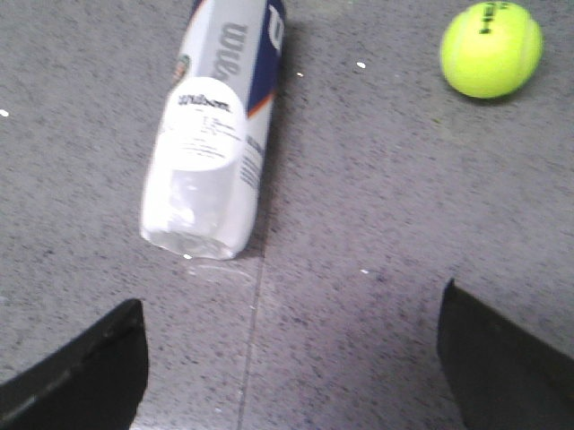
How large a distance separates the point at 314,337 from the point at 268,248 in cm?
6.9

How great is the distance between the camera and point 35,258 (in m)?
0.339

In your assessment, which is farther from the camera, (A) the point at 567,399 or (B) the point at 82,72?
(B) the point at 82,72

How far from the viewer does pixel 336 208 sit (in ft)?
1.063

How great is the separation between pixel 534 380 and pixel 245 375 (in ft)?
0.774

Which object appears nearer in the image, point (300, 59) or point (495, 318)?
point (495, 318)

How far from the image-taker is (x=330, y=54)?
38.3cm

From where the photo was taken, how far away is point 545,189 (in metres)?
0.310

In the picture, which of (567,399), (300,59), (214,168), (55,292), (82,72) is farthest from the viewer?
(82,72)

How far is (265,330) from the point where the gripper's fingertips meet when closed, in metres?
0.187

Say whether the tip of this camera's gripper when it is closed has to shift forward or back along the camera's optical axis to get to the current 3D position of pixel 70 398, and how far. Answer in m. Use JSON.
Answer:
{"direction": "back", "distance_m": 0.038}

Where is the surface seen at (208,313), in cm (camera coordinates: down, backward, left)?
(7.5, -30.5, 5.2)

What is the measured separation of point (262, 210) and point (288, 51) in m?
0.153

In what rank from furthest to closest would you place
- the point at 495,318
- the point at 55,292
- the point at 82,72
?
the point at 82,72, the point at 55,292, the point at 495,318

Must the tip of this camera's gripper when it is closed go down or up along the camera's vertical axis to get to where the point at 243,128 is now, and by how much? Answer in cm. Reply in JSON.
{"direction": "up", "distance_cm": 8.2}

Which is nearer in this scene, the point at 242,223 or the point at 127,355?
the point at 127,355

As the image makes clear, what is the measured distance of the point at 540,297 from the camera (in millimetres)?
282

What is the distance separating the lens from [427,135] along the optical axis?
339mm

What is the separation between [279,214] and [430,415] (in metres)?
0.161

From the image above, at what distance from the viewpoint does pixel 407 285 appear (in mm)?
295

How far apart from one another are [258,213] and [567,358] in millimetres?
262

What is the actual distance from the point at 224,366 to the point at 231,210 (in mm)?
104

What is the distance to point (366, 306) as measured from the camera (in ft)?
0.962

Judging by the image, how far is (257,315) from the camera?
30.0 centimetres

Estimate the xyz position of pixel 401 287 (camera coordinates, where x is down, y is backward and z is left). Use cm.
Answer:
(5.5, -29.5, -7.8)

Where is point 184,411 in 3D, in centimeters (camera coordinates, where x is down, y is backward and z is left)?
(13.1, -28.2, 6.3)

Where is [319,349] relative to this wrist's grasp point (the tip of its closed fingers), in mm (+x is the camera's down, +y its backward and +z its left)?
(62, -170, -20)
